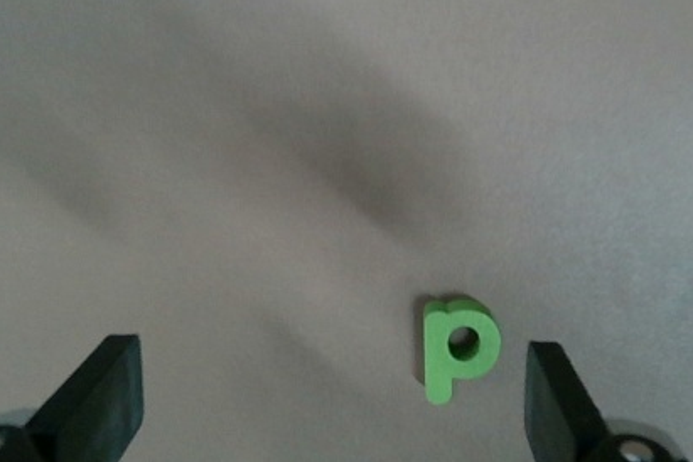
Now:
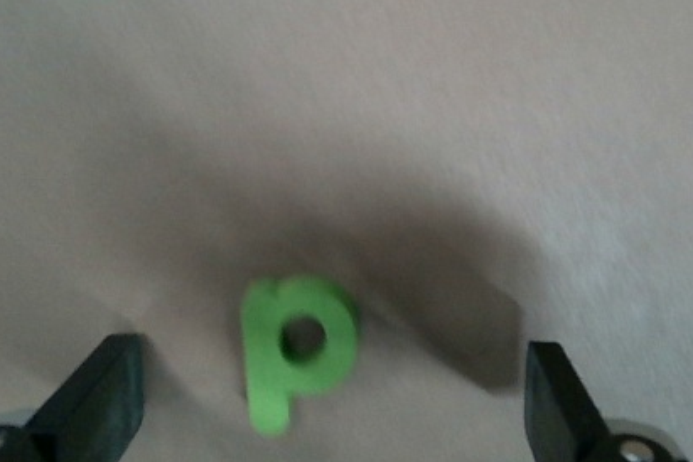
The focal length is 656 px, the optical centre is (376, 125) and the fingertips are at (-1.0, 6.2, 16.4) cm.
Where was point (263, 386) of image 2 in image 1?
[436, 373]
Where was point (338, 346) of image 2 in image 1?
[487, 348]
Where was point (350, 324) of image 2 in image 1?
[497, 334]
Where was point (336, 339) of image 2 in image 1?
[486, 343]
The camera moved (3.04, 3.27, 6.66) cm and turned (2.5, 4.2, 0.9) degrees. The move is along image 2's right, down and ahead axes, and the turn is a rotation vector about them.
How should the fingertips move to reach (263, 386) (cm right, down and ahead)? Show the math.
Same point in image 1: (436, 373)
Lens distortion: small
Without the rotation = (436, 373) rotated by (-2.5, -4.2, -0.9) degrees = (393, 405)
Shift in x = 393 - 263 = 130 px
Pixels from centre = 393 - 376 = 17 px
Depth = (focal length * move right - pixels from centre * move ahead) / shift = (656 * 3.04 - 17 * 6.66) / 130 = (1994.24 - 113.22) / 130 = 1881.02 / 130 = 14.5 cm
Right of the camera = (x - centre x) * depth / focal length = (263 - 376) * 14.5 / 656 = -2.5 cm
Down from the camera = (y - centre y) * depth / focal length = (386 - 125) * 14.5 / 656 = 5.8 cm
From the fingertips = (right, down, depth) - fingertips = (-2.5, 5.8, 14.5) - (-1.0, 6.2, 16.4) = (-1.5, -0.4, -1.9) cm
Between the fingers? yes
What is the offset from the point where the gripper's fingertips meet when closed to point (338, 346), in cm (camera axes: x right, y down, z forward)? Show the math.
Same point in image 1: (487, 348)
Lens distortion: small
Without the rotation = (487, 348) rotated by (-2.5, -4.2, -0.9) degrees = (443, 377)
Shift in x = 443 - 338 = 105 px
Pixels from centre = 443 - 376 = 67 px
Depth = (focal length * move right - pixels from centre * move ahead) / shift = (656 * 3.04 - 67 * 6.66) / 105 = (1994.24 - 446.22) / 105 = 1548.02 / 105 = 14.7 cm
Right of the camera = (x - centre x) * depth / focal length = (338 - 376) * 14.7 / 656 = -0.9 cm
Down from the camera = (y - centre y) * depth / focal length = (346 - 125) * 14.7 / 656 = 5.0 cm
From the fingertips = (right, down, depth) - fingertips = (-0.9, 5.0, 14.7) - (-1.0, 6.2, 16.4) = (0.1, -1.2, -1.7) cm
Between the fingers? maybe
